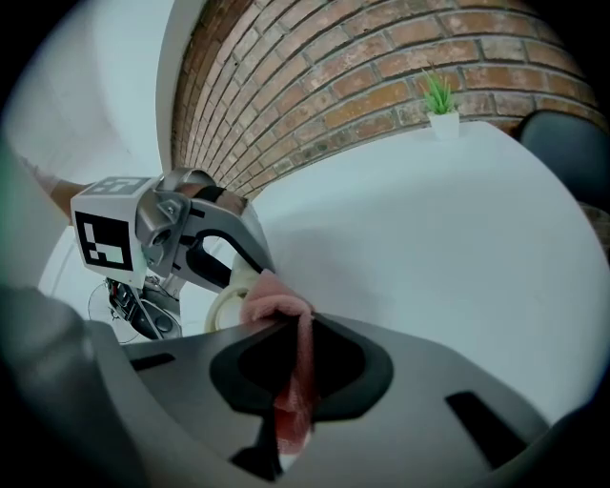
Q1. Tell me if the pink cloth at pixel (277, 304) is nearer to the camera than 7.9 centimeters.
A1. No.

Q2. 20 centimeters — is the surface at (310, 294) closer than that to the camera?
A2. Yes.

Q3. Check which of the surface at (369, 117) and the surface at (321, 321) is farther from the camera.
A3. The surface at (369, 117).

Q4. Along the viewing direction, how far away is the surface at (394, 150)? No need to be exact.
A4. 23 centimeters.

